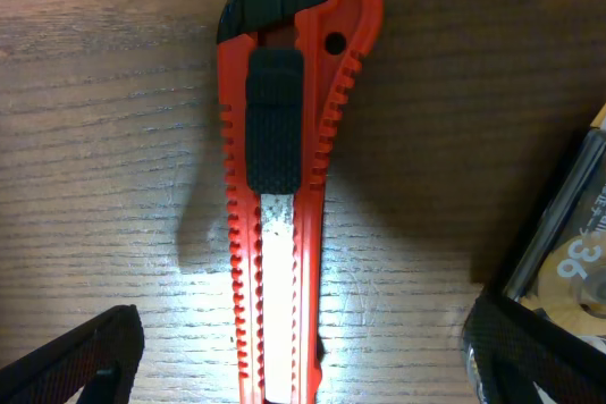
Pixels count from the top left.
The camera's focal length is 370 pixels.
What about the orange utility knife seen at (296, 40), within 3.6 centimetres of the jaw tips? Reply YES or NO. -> NO.
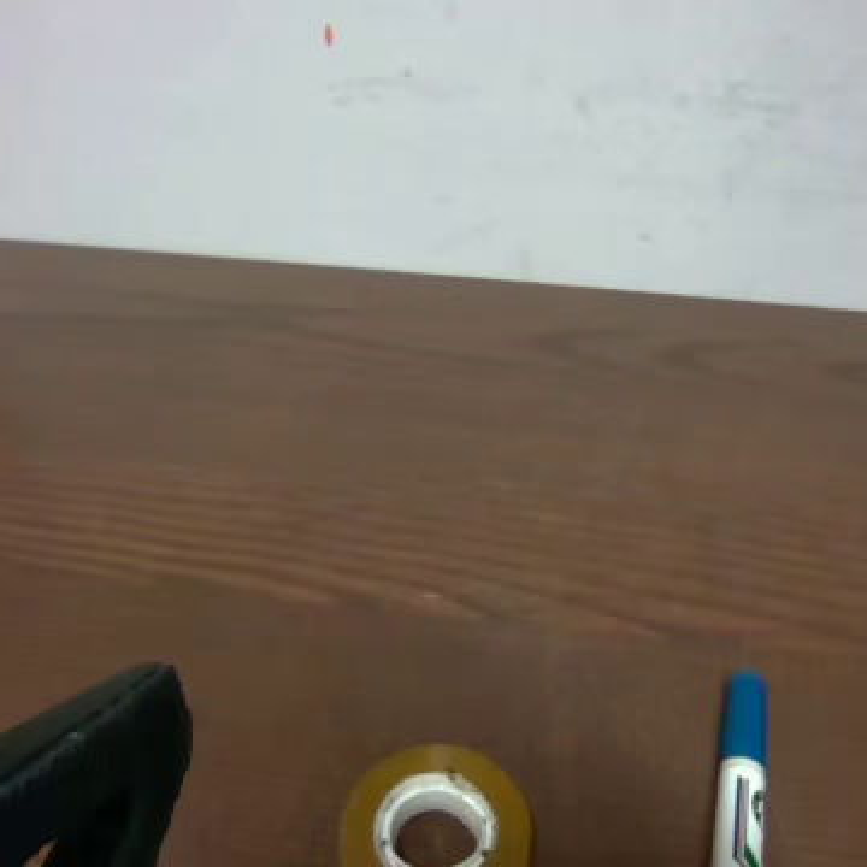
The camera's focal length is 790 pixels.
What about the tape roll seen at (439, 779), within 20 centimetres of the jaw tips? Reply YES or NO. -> YES.
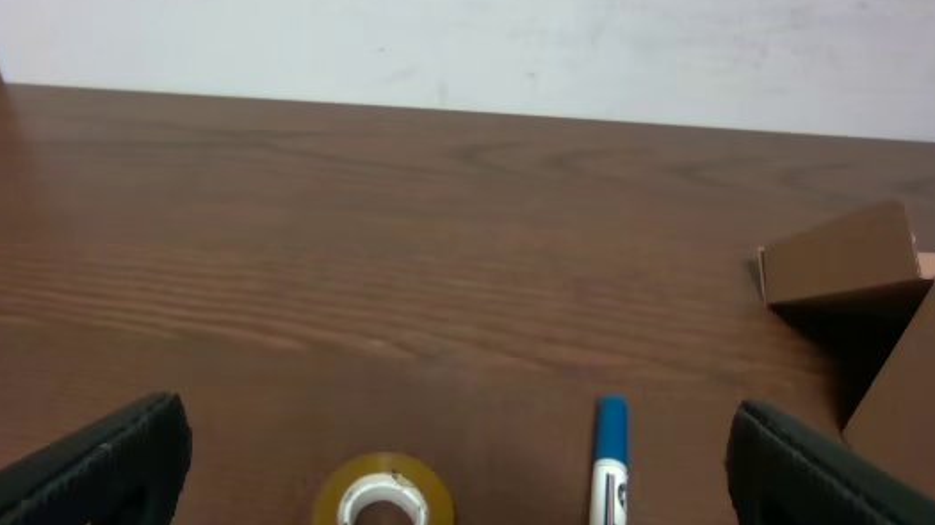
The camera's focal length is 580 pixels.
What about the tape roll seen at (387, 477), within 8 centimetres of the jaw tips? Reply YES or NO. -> NO.
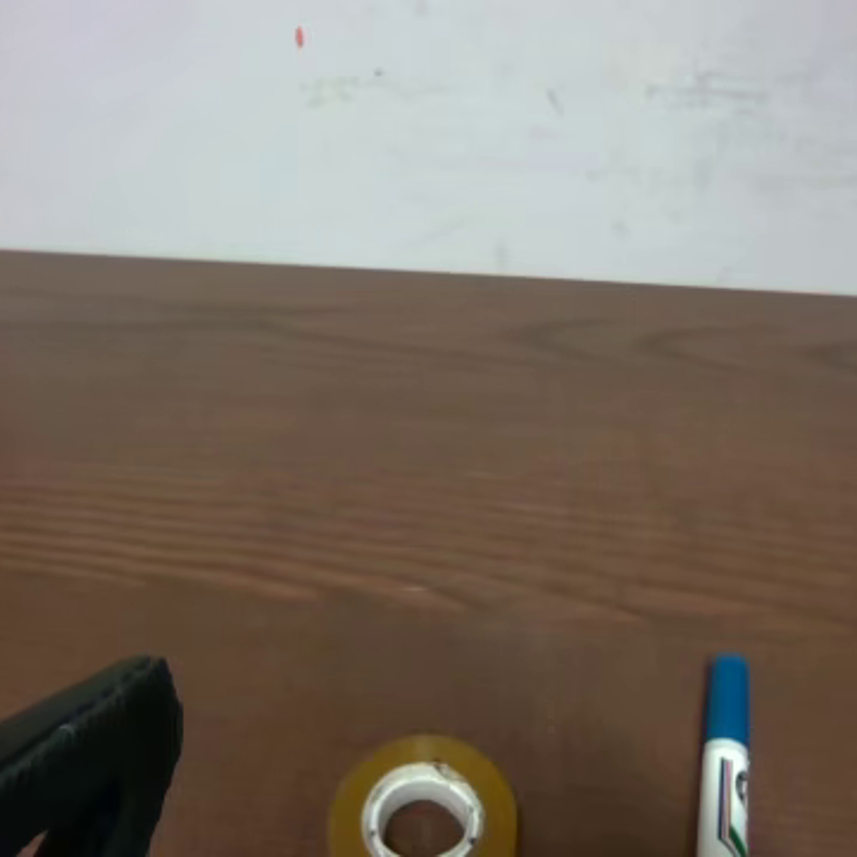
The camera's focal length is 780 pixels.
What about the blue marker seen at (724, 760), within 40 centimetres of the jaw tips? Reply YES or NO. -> YES.
